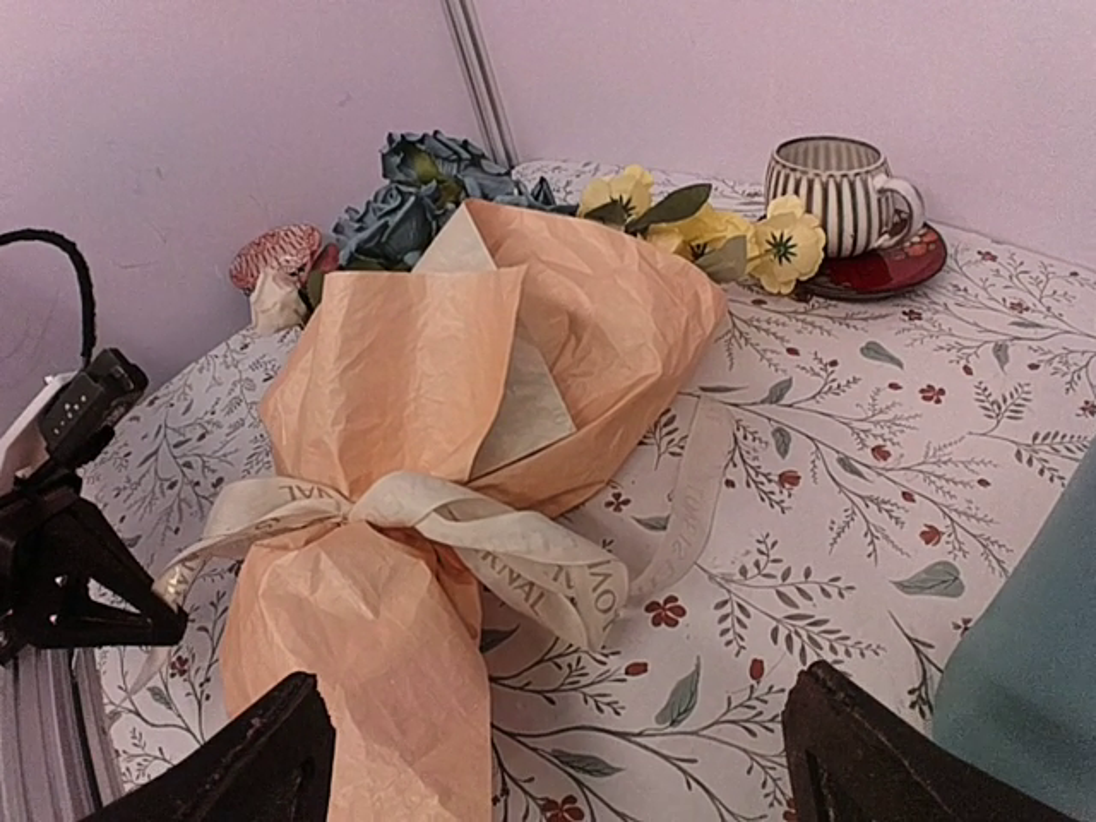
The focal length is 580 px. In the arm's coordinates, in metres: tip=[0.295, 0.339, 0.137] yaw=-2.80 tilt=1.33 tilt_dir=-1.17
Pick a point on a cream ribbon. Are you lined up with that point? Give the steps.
Cream ribbon: pixel (557, 577)
Where the gripper would land if it went straight down: (643, 821)
Offset right in the picture ≈ -0.020 m
Offset up in the picture ≈ 0.089 m
Picture right, in the arm's axes = (cos(yaw), sin(yaw)) = (cos(-2.80), sin(-2.80)) = (-0.942, -0.335)
Picture up, in the arm's axes = (-sin(yaw), cos(yaw)) = (0.335, -0.942)
Move = offset right × picture right + offset up × picture up = -0.020 × (-0.942, -0.335) + 0.089 × (0.335, -0.942) = (0.049, -0.077) m
New position = tip + move = (0.295, 0.339) + (0.049, -0.077) = (0.344, 0.262) m
Distance to move = √(0.049² + (-0.077)²) = 0.091 m
Lined up (within 0.02 m)? 0.091 ≥ 0.02, so no
